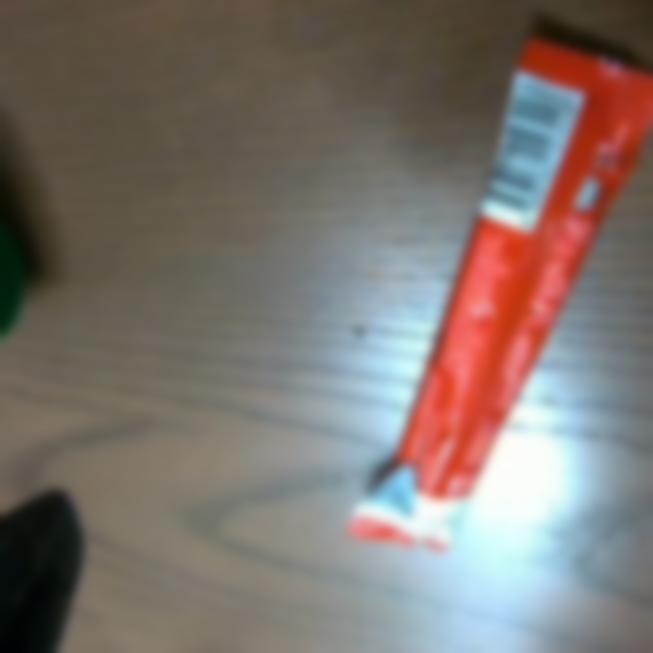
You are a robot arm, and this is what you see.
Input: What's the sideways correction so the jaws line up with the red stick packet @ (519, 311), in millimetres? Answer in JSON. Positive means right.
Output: {"right_mm": 39}
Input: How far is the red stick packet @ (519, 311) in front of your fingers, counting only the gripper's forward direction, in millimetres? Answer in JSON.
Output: {"answer_mm": 66}
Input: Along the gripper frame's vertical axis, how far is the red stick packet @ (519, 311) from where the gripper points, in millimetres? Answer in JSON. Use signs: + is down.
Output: {"down_mm": -12}
